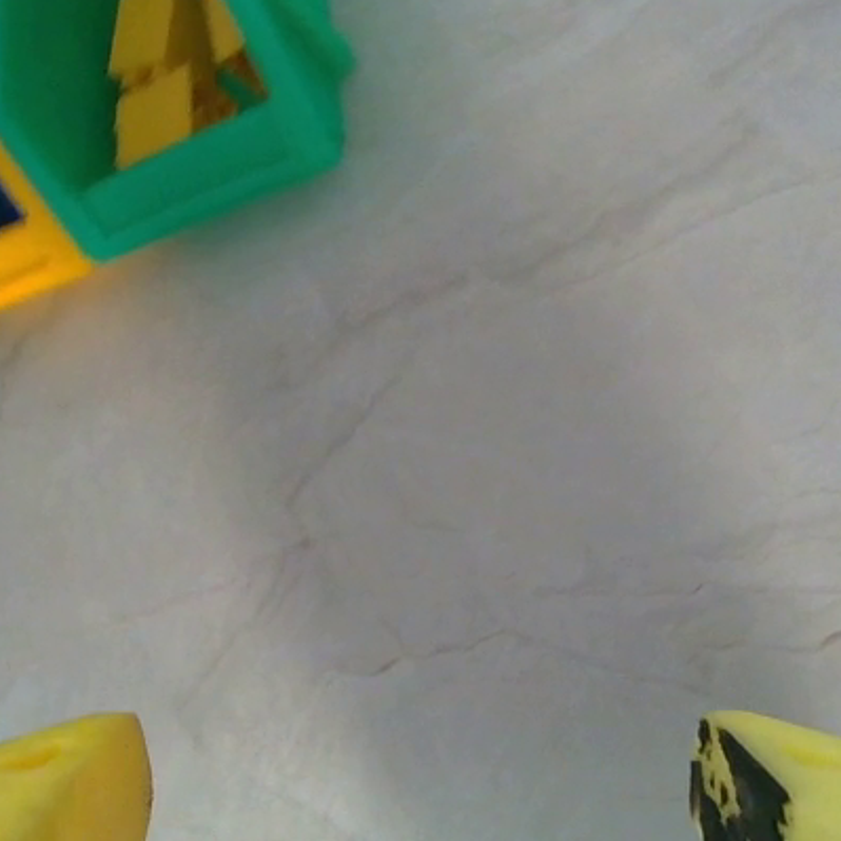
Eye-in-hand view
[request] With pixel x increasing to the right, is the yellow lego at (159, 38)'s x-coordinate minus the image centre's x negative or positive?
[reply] negative
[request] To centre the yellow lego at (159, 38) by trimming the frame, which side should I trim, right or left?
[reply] right
